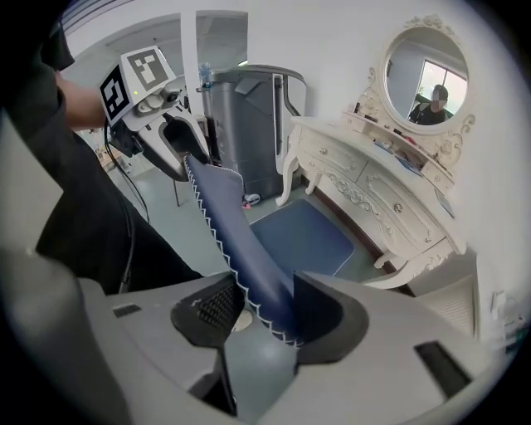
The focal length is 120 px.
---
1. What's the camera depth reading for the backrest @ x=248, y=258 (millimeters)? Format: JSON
{"result_mm": 94}
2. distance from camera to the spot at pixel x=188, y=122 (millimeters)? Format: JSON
{"result_mm": 163}
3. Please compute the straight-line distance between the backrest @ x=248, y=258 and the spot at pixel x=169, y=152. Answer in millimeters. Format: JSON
{"result_mm": 174}
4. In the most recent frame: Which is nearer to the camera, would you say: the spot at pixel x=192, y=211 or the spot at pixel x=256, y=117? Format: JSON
{"result": "spot at pixel x=256, y=117"}
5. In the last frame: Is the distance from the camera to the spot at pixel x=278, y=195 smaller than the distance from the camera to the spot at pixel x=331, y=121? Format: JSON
{"result": false}
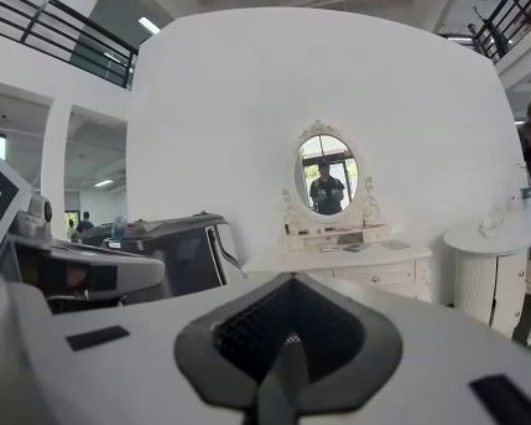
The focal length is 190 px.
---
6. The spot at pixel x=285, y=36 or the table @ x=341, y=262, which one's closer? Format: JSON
{"result": "table @ x=341, y=262"}
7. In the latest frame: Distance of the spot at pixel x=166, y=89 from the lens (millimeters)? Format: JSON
{"result_mm": 1719}
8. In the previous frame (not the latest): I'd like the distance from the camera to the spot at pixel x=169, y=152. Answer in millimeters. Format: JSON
{"result_mm": 135}
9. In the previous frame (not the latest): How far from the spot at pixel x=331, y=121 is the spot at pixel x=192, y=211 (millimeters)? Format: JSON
{"result_mm": 1361}
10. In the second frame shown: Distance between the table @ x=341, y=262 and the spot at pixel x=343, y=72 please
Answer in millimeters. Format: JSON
{"result_mm": 1331}
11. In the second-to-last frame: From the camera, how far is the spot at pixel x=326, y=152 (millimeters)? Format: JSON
{"result_mm": 545}
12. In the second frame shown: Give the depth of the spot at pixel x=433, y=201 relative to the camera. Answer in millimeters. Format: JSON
{"result_mm": 973}
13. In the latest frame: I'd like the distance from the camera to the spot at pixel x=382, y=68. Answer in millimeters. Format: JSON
{"result_mm": 969}
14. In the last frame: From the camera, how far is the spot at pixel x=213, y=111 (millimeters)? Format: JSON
{"result_mm": 1499}
